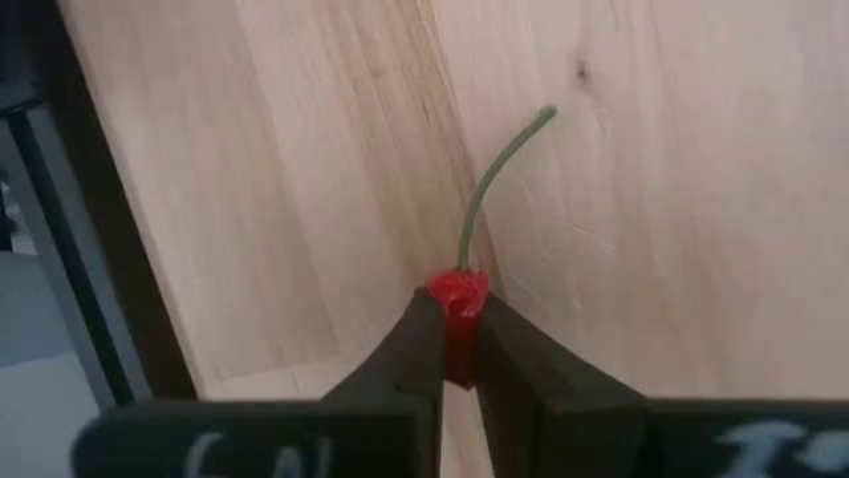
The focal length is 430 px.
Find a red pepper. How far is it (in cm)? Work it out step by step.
Location: (458, 287)
Edge pixels: (455, 269), (474, 375)
Apparent size = sqrt((474 - 455)^2 + (375 - 269)^2) = 108 px
Physical size: about 2.4 cm
Distance = focal length * physical size / apparent size = 430 * 2.4 / 108 = 9.6 cm
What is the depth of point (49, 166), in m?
0.109
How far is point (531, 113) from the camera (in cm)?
9.9
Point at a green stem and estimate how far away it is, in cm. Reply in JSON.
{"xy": [547, 113], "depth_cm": 9.8}
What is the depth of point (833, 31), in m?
0.089
